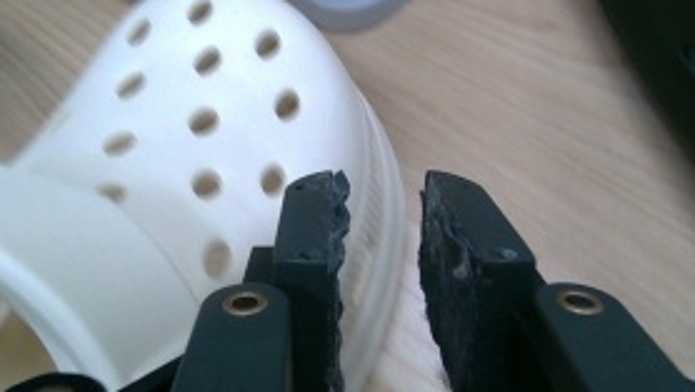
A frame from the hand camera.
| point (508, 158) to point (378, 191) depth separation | 2.6 cm |
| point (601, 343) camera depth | 6.4 cm |
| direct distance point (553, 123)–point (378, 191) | 7.9 cm |
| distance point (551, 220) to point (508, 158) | 2.8 cm |
